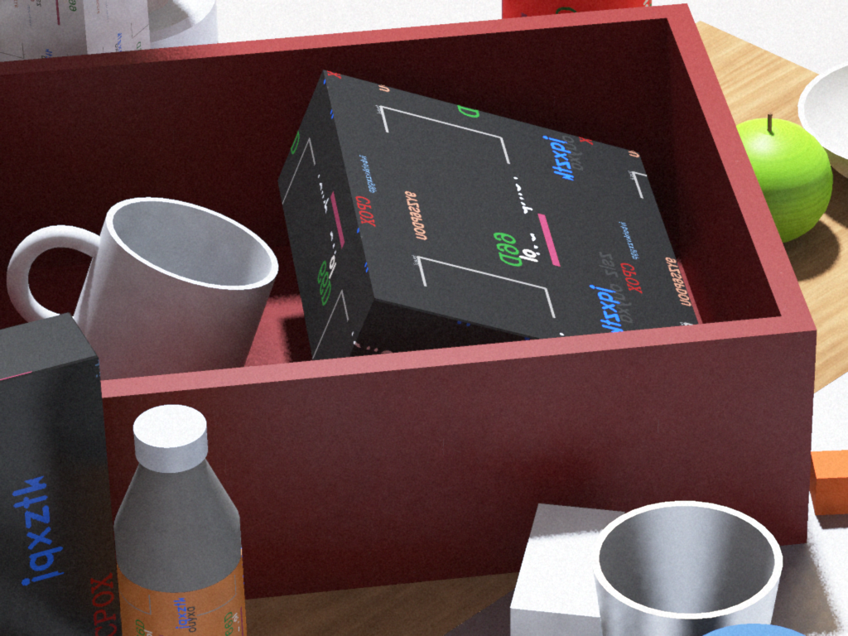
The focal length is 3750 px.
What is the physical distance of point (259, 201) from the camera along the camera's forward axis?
193.6 cm

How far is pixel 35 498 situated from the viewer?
1600mm

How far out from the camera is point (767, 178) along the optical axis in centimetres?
191.0

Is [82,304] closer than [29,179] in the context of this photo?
Yes

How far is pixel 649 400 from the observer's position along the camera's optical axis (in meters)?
1.683

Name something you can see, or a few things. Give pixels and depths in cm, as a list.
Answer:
- box (465, 228): 177.1 cm
- block (560, 574): 164.6 cm

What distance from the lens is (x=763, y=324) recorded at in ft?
5.506

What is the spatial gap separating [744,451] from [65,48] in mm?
445

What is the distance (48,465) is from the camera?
159.4 centimetres

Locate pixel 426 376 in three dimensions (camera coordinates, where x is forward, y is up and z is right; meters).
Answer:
(1.659, -0.026, 0.001)

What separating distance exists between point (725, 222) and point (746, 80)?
0.995 feet

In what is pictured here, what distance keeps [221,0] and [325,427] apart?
0.565 meters

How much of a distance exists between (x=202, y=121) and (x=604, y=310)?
0.872 ft

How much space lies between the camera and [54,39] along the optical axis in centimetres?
192.7

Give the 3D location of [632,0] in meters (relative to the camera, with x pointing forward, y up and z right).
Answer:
(1.969, 0.167, 0.109)

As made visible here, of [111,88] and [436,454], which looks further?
[111,88]

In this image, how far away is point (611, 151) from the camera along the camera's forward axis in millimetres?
1895

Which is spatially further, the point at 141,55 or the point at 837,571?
the point at 141,55
